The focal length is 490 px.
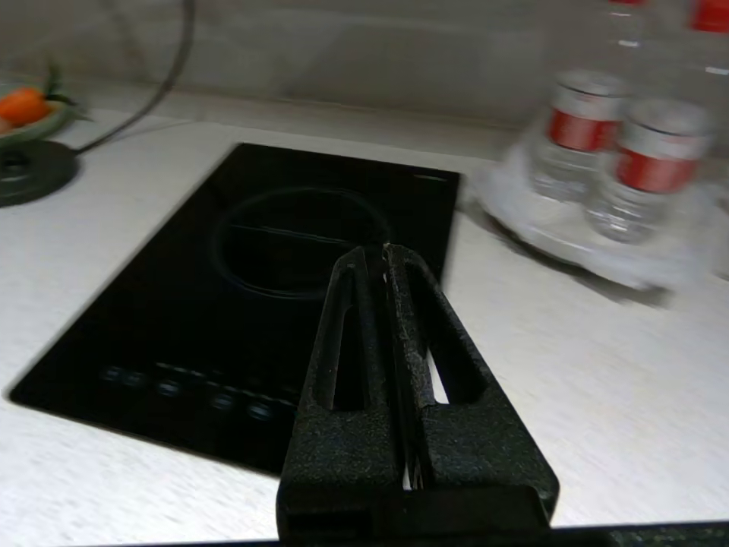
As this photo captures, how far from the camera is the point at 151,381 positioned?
0.385 m

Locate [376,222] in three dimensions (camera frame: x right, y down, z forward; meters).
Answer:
(0.013, -0.057, 0.547)

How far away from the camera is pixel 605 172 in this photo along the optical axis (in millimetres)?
480

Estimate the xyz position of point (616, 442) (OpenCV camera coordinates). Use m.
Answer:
(0.185, 0.124, 0.366)

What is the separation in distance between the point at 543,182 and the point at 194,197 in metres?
0.398

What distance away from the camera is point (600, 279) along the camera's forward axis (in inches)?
19.51

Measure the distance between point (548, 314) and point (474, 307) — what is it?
0.067 m

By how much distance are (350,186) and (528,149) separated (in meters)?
0.212

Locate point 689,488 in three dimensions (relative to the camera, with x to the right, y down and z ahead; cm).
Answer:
(22.1, 14.7, 34.2)

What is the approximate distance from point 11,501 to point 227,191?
0.378 meters

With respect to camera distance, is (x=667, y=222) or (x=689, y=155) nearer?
(x=689, y=155)

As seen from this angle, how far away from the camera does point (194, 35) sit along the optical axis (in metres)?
0.660

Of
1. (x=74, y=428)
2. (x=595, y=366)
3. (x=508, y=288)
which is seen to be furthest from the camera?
(x=508, y=288)

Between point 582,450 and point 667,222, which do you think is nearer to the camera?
point 582,450

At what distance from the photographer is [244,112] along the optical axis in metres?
0.710

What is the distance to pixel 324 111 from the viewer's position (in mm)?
691

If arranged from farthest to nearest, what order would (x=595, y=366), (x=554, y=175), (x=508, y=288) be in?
1. (x=554, y=175)
2. (x=508, y=288)
3. (x=595, y=366)

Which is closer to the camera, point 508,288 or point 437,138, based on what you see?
point 508,288

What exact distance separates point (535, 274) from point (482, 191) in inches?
4.34

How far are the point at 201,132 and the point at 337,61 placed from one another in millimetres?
221

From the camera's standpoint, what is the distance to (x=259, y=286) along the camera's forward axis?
47.0 centimetres

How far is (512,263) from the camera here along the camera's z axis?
50.9cm

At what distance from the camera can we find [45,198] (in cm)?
58.2
